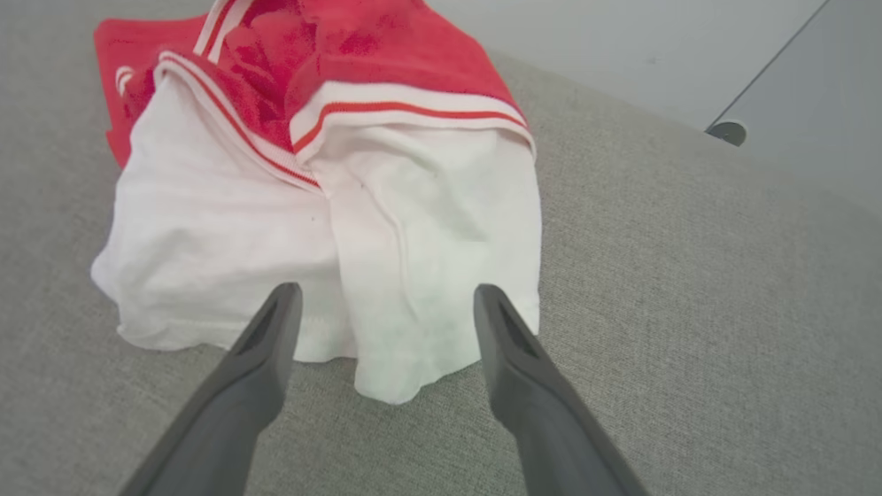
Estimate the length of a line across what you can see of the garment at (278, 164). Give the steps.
Real size ≈ 16.1 cm
Endpoints: (121, 163), (532, 167)
Apparent size = √((532 - 121)² + (167 - 163)²) = 411 px
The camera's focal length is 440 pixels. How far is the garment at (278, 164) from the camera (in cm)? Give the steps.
Depth = focal length × real size / apparent size = 440 × 16.1 / 411 = 17.2 cm
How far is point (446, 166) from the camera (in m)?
0.168
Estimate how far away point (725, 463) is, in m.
0.180
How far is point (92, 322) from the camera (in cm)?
17.2
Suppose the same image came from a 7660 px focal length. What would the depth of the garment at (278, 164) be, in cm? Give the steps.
Depth = focal length × real size / apparent size = 7660 × 16.1 / 411 = 300.1 cm
